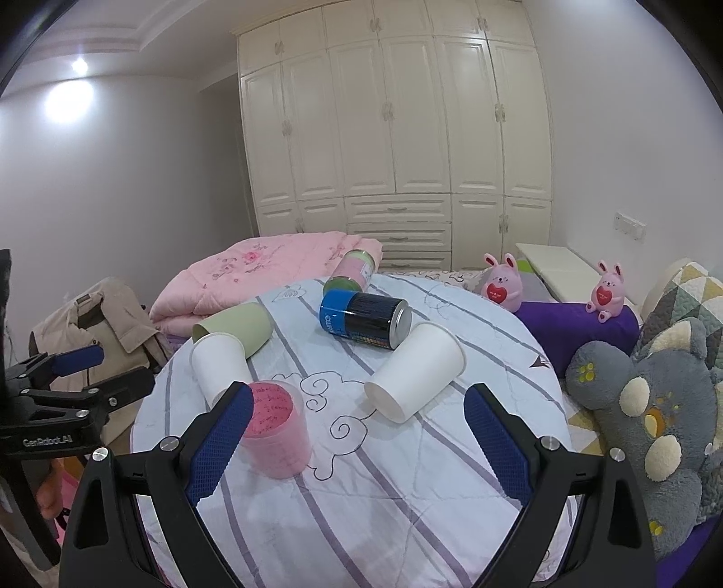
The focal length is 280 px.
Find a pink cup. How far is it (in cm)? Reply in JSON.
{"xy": [274, 439], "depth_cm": 17.8}
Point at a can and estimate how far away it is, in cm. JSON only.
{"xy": [362, 317], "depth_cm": 34.4}
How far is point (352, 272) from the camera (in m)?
0.45
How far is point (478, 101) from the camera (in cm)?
136.9
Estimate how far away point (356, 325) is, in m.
0.35
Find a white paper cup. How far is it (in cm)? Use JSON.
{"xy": [430, 358], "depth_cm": 24.7}
